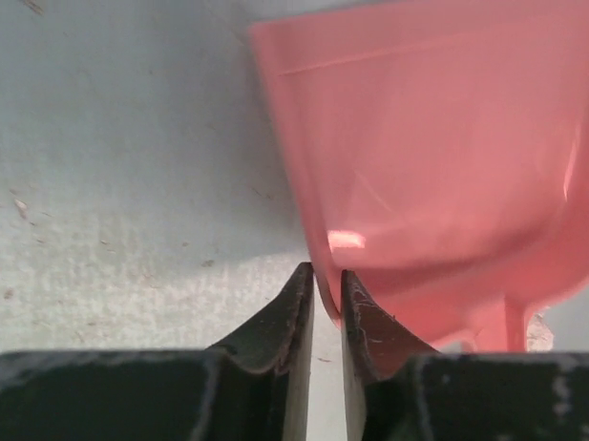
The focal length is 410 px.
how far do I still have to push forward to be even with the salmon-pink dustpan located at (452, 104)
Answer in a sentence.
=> The gripper's remaining advance to be level with the salmon-pink dustpan located at (452, 104) is 5.9 cm.
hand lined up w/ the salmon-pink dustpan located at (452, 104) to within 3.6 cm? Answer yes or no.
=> No
